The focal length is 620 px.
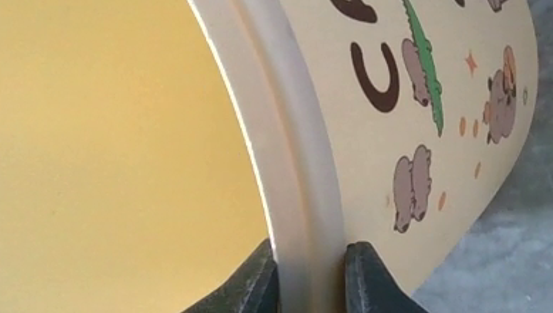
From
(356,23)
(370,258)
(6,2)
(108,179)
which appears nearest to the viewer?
(370,258)

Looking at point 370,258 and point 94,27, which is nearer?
point 370,258

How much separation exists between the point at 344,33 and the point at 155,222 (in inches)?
5.83

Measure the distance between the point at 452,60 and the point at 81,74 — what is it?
0.508 feet

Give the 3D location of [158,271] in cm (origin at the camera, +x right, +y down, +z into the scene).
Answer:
(-4.9, 4.8, 26.3)

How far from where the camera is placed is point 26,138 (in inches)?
10.71

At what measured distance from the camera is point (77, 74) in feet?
0.875

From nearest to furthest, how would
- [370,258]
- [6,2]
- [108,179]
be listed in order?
1. [370,258]
2. [6,2]
3. [108,179]

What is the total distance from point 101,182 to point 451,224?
5.83 inches

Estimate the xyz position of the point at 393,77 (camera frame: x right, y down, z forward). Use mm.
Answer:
(31, -21, 160)

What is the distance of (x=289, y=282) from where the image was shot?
5.05 inches

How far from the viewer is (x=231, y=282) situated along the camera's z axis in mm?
110

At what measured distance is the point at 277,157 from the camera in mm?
124

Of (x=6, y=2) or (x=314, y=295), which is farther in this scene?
(x=6, y=2)

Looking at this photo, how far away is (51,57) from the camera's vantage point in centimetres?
26.3

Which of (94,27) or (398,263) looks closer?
(398,263)

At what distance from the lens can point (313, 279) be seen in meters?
0.131

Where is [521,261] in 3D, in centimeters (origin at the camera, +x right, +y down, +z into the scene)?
(14.2, 6.1, 34.3)

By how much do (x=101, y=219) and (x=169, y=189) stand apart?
0.032 metres

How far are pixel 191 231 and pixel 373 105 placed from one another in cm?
13.4

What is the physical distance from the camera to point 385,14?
164mm

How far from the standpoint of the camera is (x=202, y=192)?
0.860 feet

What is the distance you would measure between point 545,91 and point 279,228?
0.881 ft
